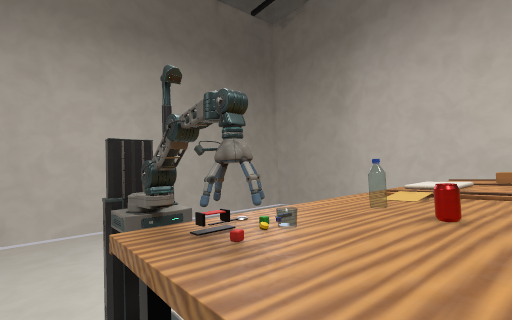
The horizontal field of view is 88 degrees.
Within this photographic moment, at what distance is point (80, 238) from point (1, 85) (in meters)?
2.779

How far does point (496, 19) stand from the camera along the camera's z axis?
428.5 cm

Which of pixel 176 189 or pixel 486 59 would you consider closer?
pixel 486 59

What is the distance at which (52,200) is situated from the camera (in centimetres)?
460.2

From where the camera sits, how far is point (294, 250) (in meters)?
0.614

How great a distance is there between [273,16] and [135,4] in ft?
12.861

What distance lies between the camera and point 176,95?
6.168 m

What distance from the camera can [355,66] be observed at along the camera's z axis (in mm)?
6167

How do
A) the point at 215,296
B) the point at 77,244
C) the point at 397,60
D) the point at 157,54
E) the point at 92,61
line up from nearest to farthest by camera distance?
the point at 215,296, the point at 77,244, the point at 92,61, the point at 397,60, the point at 157,54

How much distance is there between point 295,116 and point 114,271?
22.339ft

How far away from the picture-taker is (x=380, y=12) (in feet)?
18.757

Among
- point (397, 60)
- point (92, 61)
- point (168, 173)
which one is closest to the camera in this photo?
point (168, 173)

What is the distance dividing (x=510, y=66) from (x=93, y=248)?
694.0 centimetres

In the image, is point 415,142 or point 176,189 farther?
point 176,189

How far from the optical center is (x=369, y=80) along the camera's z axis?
591.1 cm

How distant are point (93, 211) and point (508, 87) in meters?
7.375

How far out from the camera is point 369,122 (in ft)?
19.406

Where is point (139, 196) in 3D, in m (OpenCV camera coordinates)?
(-0.490, 0.154, 1.118)

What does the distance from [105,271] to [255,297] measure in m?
1.196

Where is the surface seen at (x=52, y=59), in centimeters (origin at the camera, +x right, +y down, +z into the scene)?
(-361.3, -178.4, 471.5)

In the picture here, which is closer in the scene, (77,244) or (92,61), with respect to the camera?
(77,244)

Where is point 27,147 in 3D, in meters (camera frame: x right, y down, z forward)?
(-3.812, -0.209, 4.431)

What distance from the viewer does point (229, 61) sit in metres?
7.196
